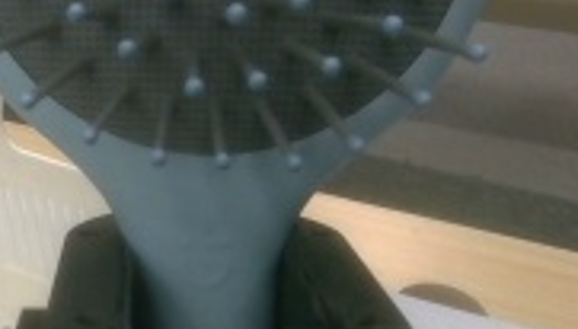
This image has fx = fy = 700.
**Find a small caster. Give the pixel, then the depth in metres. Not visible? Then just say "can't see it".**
can't see it

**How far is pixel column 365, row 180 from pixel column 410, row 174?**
0.11 m.

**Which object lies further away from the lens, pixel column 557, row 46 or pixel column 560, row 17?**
Pixel column 557, row 46.

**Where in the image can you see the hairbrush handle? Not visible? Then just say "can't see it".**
column 202, row 321

